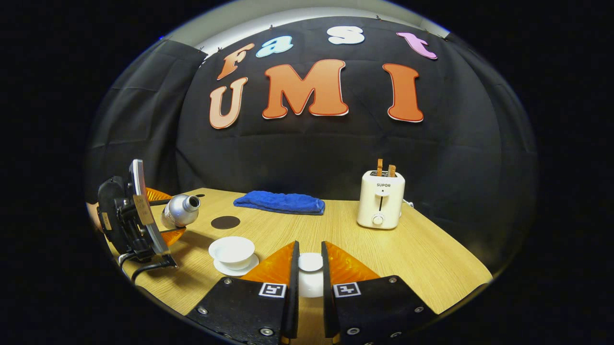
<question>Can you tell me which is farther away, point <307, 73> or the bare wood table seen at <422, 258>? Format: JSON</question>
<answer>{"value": "point <307, 73>"}</answer>
